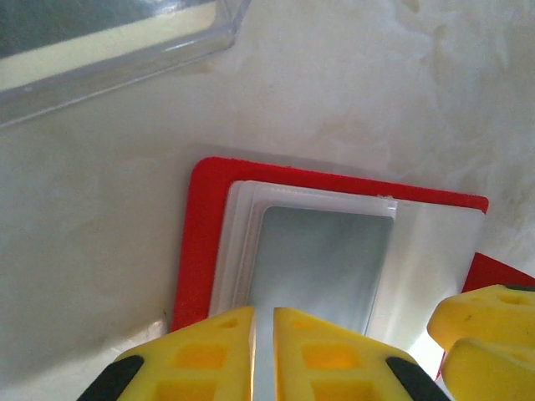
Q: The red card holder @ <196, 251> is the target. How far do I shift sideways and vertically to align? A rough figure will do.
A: 0.02 m to the left and 0.02 m up in the tool frame.
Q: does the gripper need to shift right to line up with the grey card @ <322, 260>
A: yes
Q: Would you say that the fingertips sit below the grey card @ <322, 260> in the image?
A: Yes.
